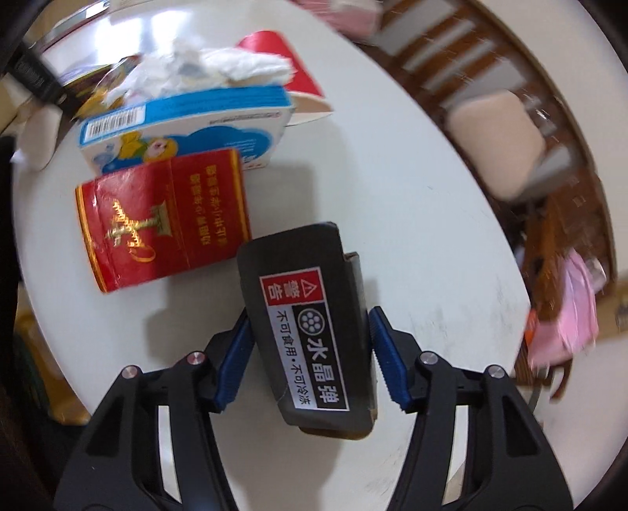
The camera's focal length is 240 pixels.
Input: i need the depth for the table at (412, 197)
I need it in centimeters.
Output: about 21.2cm
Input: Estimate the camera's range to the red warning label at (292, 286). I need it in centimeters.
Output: about 9.1cm
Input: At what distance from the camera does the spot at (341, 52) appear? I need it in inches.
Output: about 9.8in
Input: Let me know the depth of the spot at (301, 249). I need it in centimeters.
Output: about 8.7cm
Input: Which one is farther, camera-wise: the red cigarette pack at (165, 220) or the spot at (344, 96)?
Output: the spot at (344, 96)
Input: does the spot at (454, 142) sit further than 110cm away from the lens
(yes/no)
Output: no
